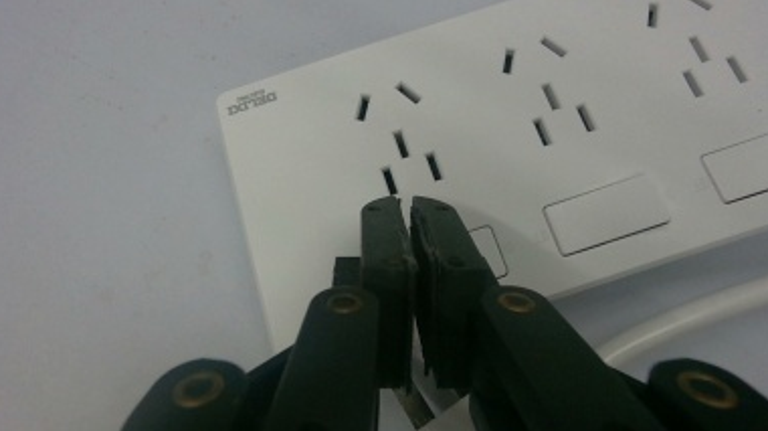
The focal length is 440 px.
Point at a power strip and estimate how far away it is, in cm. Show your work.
Position in the image: (581, 112)
Edges: (487, 8), (576, 290)
Apparent size = √((576 - 487)² + (290 - 8)²) = 296 px
Physical size ≈ 8.5 cm
Distance = focal length · physical size / apparent size = 440 · 8.5 / 296 = 12.6 cm
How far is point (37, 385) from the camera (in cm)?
14.1
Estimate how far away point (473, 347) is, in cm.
7.4
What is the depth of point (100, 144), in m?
0.160
